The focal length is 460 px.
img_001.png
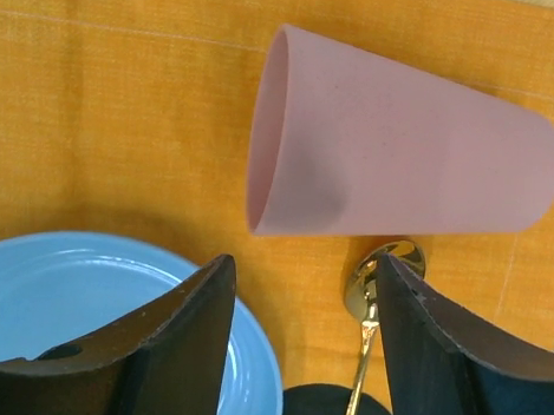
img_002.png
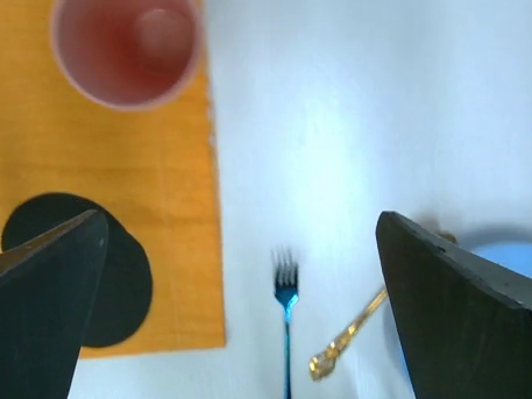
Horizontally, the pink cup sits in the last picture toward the left.
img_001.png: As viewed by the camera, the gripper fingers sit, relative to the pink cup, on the left.
